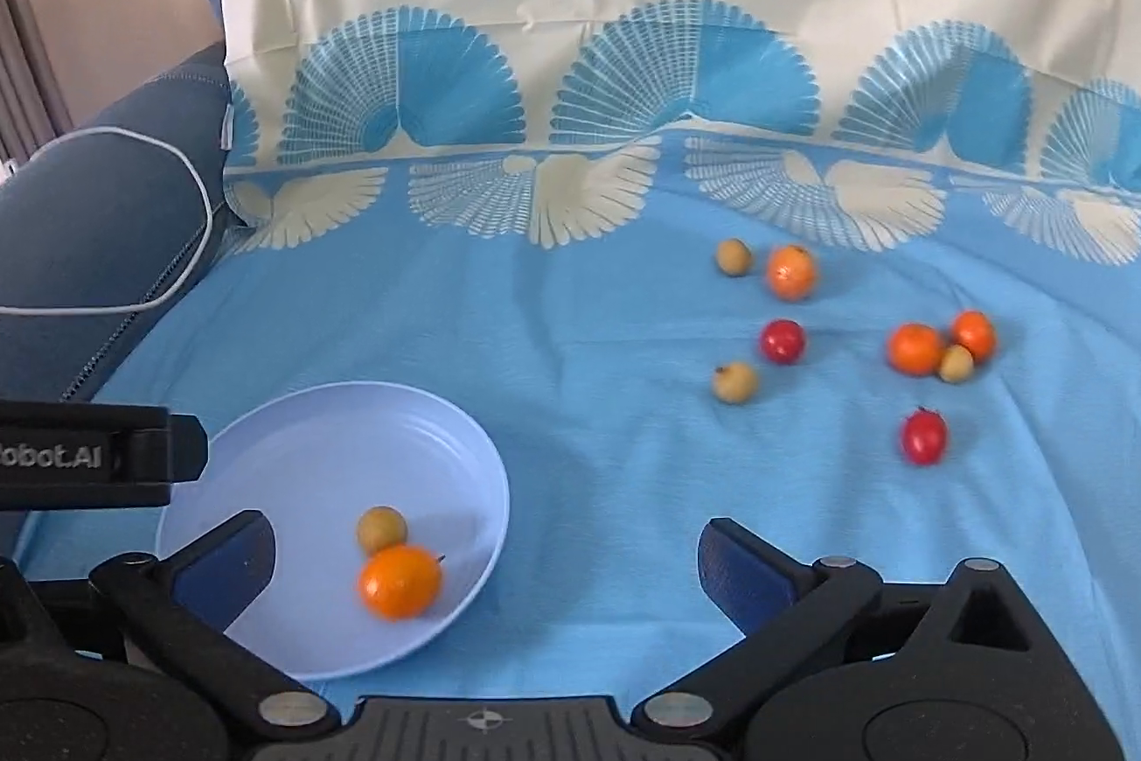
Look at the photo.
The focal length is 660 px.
To move the red fruit near <923, 429> closer to the middle of the picture, which way would it have to go, left or right?
=> Left.
Which arrow key, left or right, moves a cursor on this image from the red fruit near <923, 429> toward the round orange fruit near <399, 582>?
=> Left.
Reading the image from its top edge downward, does the red fruit near <923, 429> come after the round orange fruit near <399, 582>?
=> No.
